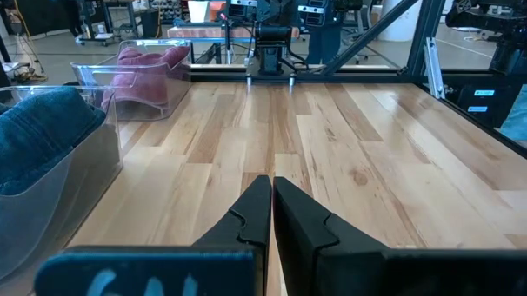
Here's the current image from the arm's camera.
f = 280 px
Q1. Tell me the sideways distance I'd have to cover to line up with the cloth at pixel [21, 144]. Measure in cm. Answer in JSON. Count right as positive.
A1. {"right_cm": -20.7}

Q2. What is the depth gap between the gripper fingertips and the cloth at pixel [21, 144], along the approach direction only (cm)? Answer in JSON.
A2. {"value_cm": 12.6}

